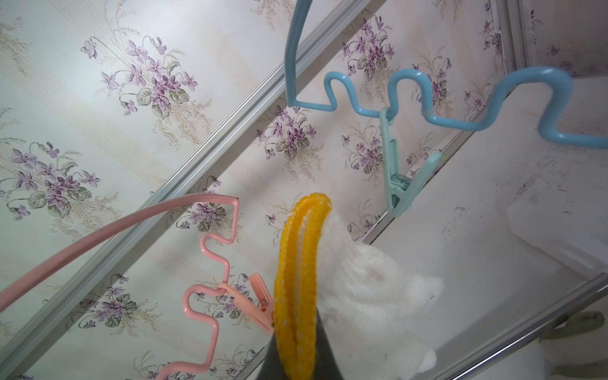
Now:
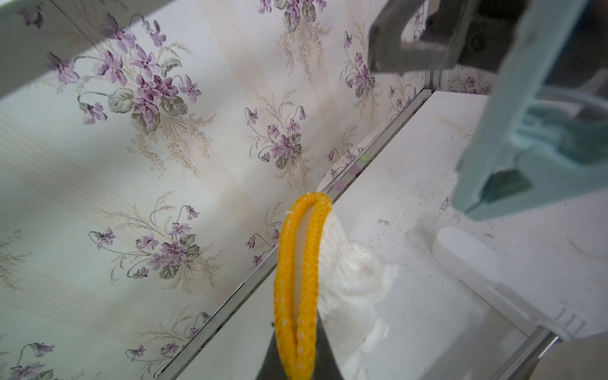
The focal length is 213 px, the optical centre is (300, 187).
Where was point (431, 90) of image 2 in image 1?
[517, 82]
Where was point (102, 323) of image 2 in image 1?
[269, 269]
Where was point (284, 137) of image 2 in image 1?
[369, 150]
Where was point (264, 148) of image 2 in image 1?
[355, 160]
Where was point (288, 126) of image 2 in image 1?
[371, 142]
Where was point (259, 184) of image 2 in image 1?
[352, 186]
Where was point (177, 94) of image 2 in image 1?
[304, 136]
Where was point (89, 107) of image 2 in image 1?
[268, 151]
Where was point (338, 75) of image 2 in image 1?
[409, 96]
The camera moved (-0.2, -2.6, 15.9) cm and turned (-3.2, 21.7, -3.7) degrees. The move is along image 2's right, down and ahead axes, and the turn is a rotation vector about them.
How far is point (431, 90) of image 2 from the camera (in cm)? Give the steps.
Match in image 1: (517, 82)
Lens distortion: small, but non-square pixels can throw off triangulation
Estimated depth ≈ 55.3 cm
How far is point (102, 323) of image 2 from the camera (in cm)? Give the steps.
Match in image 1: (269, 269)
Lens distortion: small, but non-square pixels can throw off triangulation
Estimated depth ≈ 27.6 cm
